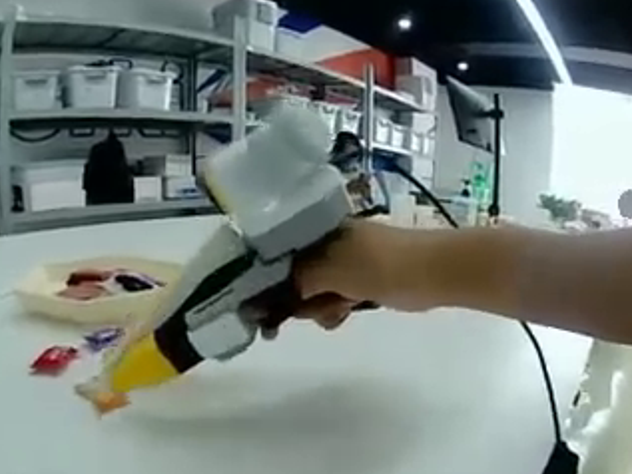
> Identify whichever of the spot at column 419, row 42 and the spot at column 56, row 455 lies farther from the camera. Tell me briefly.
The spot at column 419, row 42 is the farther one.
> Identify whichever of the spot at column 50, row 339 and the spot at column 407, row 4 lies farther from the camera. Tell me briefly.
The spot at column 407, row 4 is the farther one.
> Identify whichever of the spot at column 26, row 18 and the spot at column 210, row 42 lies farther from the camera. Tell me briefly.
The spot at column 210, row 42 is the farther one.
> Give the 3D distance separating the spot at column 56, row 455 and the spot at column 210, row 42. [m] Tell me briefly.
Roughly 2.80 m.
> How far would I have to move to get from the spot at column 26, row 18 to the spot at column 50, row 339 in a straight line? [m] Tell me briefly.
Roughly 2.15 m in a straight line.
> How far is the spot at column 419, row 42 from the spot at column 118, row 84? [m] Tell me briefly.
That's roughly 3.88 m.
